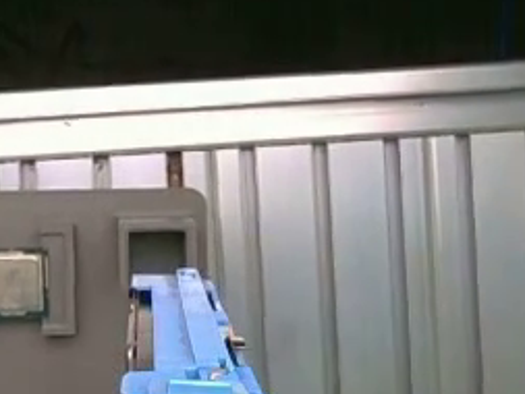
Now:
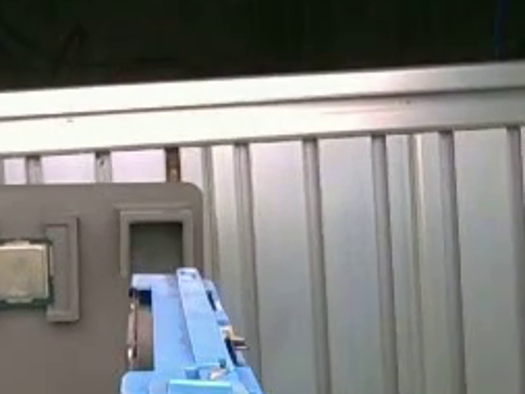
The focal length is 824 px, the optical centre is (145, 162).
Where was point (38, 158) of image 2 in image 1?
[33, 163]
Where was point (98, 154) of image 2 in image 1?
[96, 158]
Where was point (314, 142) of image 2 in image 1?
[323, 145]
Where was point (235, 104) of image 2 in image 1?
[240, 106]
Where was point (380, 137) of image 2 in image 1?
[393, 141]
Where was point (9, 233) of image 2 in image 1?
[2, 242]
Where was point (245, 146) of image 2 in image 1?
[251, 150]
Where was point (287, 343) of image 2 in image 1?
[295, 357]
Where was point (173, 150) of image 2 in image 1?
[175, 154]
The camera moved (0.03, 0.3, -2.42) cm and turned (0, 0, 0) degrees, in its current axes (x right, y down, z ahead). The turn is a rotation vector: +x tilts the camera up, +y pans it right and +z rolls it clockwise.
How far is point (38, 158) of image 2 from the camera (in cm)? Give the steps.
Same point in image 1: (33, 163)
Lens distortion: small
Corrected for the turn = (33, 163) rotated by (0, 0, 0) degrees = (33, 163)
Parallax in x = 33 - 38 = -5 px, too small to triangulate
Depth by eye ~ 47.4 cm
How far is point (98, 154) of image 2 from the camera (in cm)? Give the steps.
Same point in image 1: (96, 158)
Lens distortion: small
Corrected for the turn = (96, 158) rotated by (0, 0, 0) degrees = (96, 158)
Parallax in y = 158 - 154 = 4 px, too small to triangulate
Depth by eye ~ 47.5 cm
